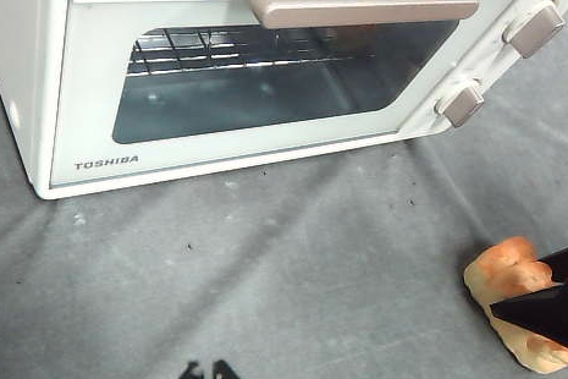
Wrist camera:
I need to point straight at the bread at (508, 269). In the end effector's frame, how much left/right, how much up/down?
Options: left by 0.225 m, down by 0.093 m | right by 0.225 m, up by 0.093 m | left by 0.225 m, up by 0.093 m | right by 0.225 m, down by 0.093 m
right by 0.225 m, down by 0.093 m
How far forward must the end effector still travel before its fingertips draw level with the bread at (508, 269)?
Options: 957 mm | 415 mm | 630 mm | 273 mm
273 mm
